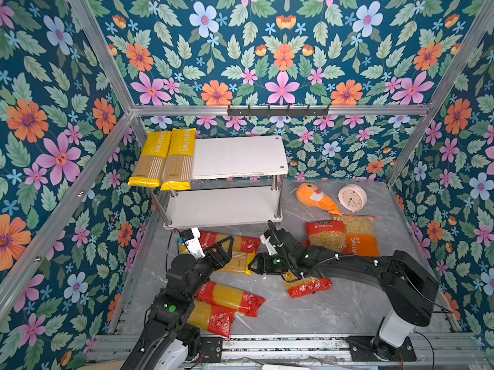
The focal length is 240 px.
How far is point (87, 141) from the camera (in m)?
0.755
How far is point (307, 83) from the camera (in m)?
0.879
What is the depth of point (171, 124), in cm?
101.5
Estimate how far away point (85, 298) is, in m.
0.757
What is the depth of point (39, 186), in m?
0.597
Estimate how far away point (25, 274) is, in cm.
53.3
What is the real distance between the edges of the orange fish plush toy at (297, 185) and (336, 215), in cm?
21.9
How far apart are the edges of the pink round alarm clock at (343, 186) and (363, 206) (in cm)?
12.5
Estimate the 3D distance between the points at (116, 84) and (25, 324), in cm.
78.0
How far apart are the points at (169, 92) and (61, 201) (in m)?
0.530
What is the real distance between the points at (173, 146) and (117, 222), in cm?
37.8
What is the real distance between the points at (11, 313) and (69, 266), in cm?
17.7
